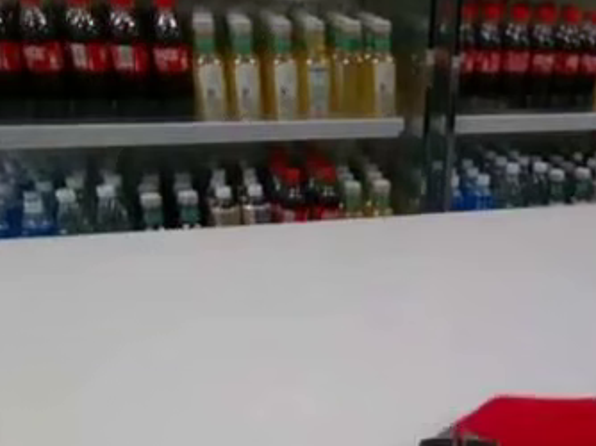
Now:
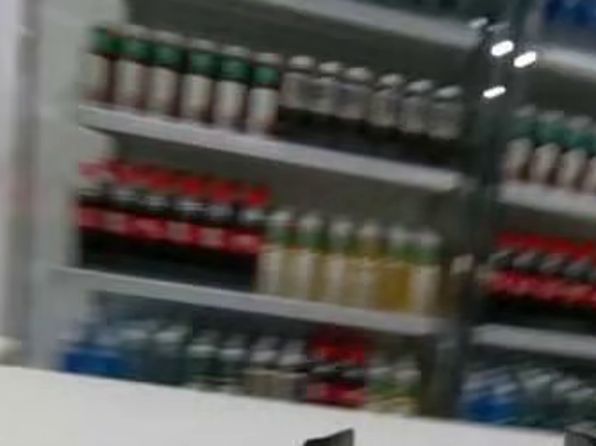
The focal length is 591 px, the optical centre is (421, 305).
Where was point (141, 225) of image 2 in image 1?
[32, 55]
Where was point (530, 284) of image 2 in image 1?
[498, 60]
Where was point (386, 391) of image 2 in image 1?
[363, 207]
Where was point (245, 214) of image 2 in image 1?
[158, 22]
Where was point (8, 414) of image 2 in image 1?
[54, 299]
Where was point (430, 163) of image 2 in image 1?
out of view
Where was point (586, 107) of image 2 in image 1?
out of view
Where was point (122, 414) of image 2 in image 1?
[191, 271]
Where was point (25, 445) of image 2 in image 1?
[109, 329]
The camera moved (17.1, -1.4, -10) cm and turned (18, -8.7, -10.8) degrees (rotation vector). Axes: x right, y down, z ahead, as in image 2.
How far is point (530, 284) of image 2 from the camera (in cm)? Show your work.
Same point in image 1: (498, 60)
Lens distortion: small
With the camera's turn undone = (498, 60) rotated by (-18, 8.7, 10.8) degrees = (610, 279)
Disparity in x = 610 - 530 = 80 px
Pixels from centre = 610 - 421 = 189 px
Depth = (focal length · move right - pixels from centre · move ahead) / disparity = (591 · 17.1 - 189 · (-10)) / 80 = (10106.1 - (-1890)) / 80 = 11996.1 / 80 = 150.0 cm
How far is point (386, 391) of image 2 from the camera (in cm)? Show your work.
Same point in image 1: (363, 207)
Lens distortion: small
With the camera's turn undone = (363, 207) rotated by (-18, 8.7, 10.8) degrees = (455, 393)
Disparity in x = 455 - 386 = 69 px
Pixels from centre = 455 - 421 = 34 px
Depth = (focal length · move right - pixels from centre · move ahead) / disparity = (591 · 17.1 - 34 · (-10)) / 69 = (10106.1 - (-340)) / 69 = 10446.1 / 69 = 151.4 cm
